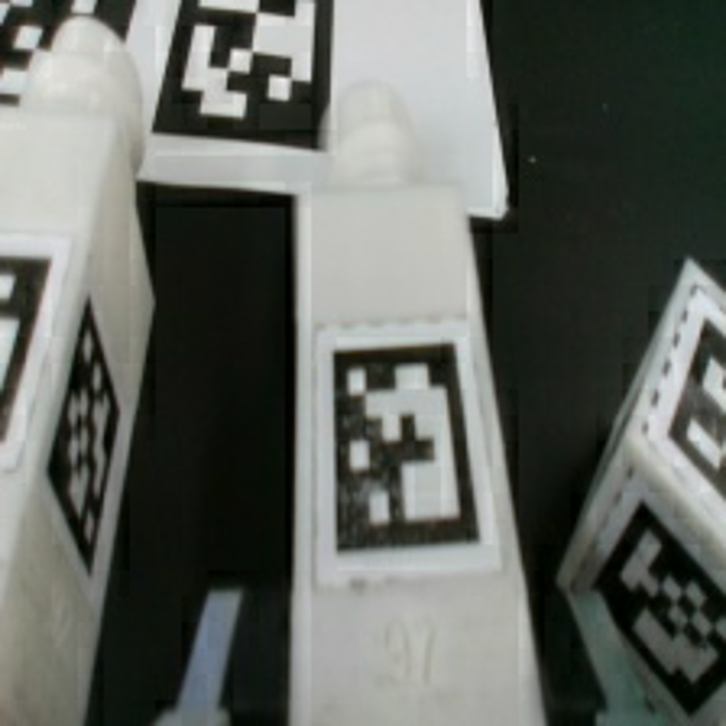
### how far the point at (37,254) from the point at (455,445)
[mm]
Approximately 67 millimeters.

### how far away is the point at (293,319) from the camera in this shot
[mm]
119 millimeters.

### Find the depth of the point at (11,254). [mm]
It's 80 millimeters away.

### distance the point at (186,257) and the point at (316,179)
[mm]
I get 35 millimeters.

